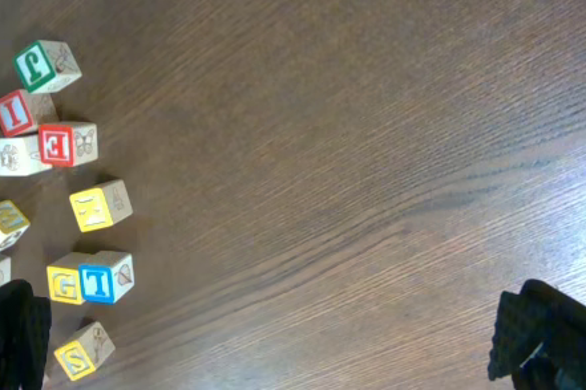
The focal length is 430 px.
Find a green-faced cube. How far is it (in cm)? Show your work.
Pixel: (45, 64)
Edges: (20, 79), (70, 54)
Apparent size = √((70 − 20)² + (79 − 54)²) = 56 px
Real size ≈ 4.1 cm
Depth = focal length × real size / apparent size = 430 × 4.1 / 56 = 31.5 cm
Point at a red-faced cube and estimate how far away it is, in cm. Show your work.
Pixel: (69, 137)
Edges: (39, 144), (97, 144)
Apparent size = 97 − 39 = 58 px
Real size ≈ 4.2 cm
Depth = focal length × real size / apparent size = 430 × 4.2 / 58 = 31.1 cm
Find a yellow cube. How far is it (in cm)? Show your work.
Pixel: (101, 204)
Edges: (75, 215), (128, 197)
Apparent size = √((128 − 75)² + (215 − 197)²) = 56 px
Real size ≈ 4.1 cm
Depth = focal length × real size / apparent size = 430 × 4.1 / 56 = 31.5 cm
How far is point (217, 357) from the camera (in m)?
0.356
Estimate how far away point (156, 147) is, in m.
0.337
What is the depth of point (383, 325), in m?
0.313
